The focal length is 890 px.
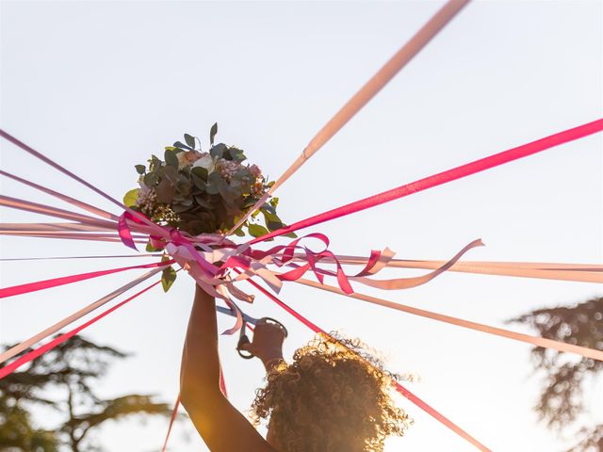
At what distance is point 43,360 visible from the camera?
18.2m

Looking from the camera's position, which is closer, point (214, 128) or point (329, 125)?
point (329, 125)

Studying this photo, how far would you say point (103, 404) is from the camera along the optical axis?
700 inches

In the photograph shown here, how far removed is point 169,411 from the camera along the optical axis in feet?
56.3

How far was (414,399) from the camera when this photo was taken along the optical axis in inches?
160

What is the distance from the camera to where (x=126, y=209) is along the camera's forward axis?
11.5ft

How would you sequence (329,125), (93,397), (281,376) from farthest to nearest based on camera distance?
(93,397) → (281,376) → (329,125)

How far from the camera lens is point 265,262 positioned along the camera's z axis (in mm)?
3553

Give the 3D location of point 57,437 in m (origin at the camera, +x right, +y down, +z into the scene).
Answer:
(-4.52, 3.91, 16.44)

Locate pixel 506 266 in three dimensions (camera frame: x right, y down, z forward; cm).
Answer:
(83, 17, 360)

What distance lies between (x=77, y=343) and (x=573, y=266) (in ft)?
53.2

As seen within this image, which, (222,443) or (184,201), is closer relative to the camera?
(222,443)

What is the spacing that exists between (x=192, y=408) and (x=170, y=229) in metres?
0.84

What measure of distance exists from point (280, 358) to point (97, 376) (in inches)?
630

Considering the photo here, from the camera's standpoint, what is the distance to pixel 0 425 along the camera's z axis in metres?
15.3

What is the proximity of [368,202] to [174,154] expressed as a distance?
106 cm

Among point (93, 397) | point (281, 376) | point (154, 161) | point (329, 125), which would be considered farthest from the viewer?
point (93, 397)

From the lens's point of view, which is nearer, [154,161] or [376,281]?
[376,281]

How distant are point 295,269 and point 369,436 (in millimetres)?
725

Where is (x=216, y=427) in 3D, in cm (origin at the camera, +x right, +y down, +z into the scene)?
(-28, 67, 296)

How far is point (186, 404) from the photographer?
3.05 meters

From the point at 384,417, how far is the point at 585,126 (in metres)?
1.21

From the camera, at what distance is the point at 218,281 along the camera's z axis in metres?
3.15
